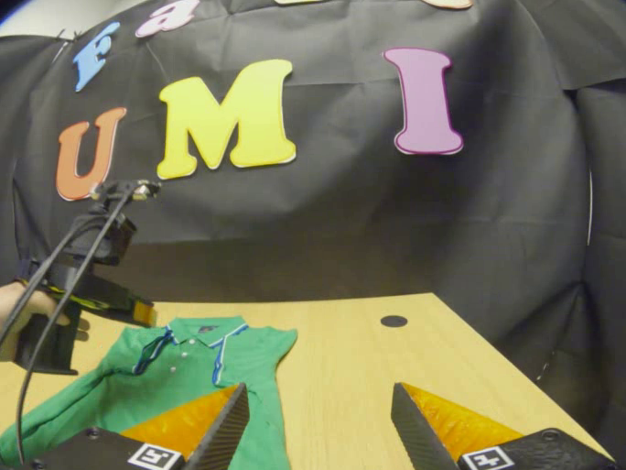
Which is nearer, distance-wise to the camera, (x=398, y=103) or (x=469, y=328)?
(x=469, y=328)

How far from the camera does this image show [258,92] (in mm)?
621

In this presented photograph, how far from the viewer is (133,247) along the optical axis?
25.77 inches

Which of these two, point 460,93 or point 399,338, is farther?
point 460,93

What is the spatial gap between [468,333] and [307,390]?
1.020ft

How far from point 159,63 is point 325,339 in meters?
0.95

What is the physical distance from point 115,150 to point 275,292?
64.1cm

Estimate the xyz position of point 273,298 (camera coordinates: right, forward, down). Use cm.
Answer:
(-9.7, 68.7, 17.2)

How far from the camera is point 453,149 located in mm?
552

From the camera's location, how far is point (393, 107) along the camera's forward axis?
56.5 centimetres

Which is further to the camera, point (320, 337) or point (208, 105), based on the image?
point (208, 105)

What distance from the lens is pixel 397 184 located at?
0.59m

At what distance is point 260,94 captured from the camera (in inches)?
24.42

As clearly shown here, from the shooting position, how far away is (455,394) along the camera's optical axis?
0.29 m

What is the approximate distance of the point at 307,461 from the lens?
21.4 centimetres

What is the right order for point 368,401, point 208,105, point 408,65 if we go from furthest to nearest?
point 208,105 > point 408,65 > point 368,401

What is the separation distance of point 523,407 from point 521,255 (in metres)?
0.43

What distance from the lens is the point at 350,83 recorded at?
0.59 meters

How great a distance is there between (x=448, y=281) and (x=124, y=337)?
2.407 feet

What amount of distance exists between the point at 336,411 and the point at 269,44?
2.951 feet

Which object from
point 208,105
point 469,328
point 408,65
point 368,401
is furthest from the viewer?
point 208,105

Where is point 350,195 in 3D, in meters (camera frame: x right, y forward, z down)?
(0.078, 0.611, -0.095)

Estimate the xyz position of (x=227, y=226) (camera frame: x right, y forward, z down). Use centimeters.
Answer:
(-19.3, 63.9, -2.3)
